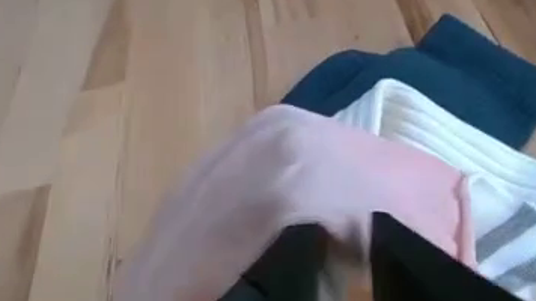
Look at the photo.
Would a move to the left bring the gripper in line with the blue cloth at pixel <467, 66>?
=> No.
